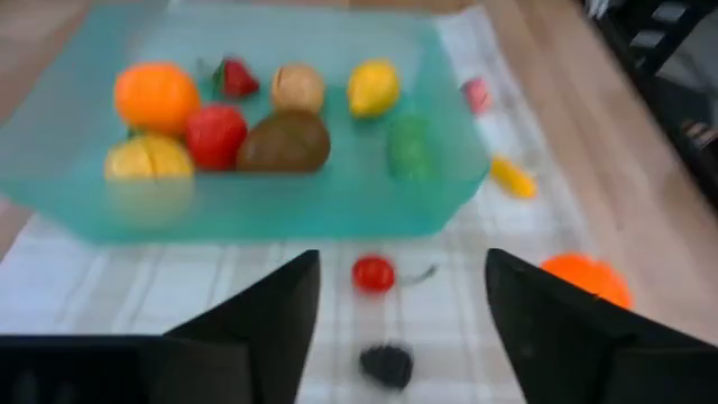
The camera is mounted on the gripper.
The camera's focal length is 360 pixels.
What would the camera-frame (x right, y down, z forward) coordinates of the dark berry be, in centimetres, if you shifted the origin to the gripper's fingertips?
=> (0.3, 5.9, 7.2)
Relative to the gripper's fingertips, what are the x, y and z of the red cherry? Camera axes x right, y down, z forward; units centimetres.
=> (-0.4, 1.9, 9.8)
